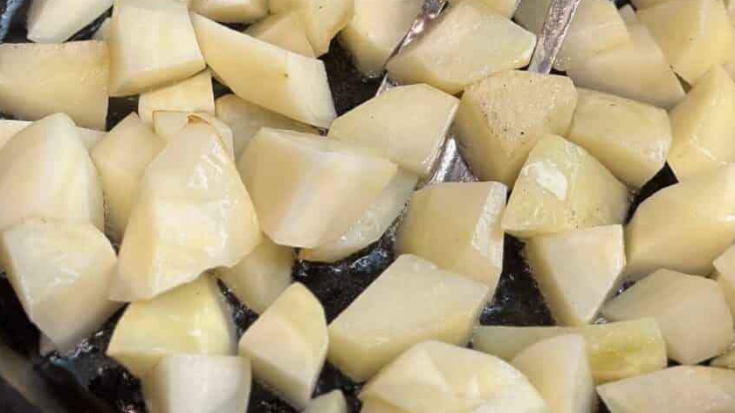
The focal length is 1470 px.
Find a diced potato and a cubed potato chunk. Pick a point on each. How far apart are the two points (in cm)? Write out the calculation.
Diced potato: pixel (599, 340), depth ~ 31.4 cm
Cubed potato chunk: pixel (693, 402), depth ~ 30.8 cm
Offset in the image plane ~ 2.2 cm
Depth offset = 31.4 - 30.8 = 0.6 cm
Straight-line distance = sqrt(offset in the image plane**2 + depth offset**2) = sqrt(2.2**2 + 0.6**2) = 2.3 cm
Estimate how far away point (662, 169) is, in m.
0.359
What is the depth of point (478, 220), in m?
0.324
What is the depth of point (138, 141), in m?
0.340
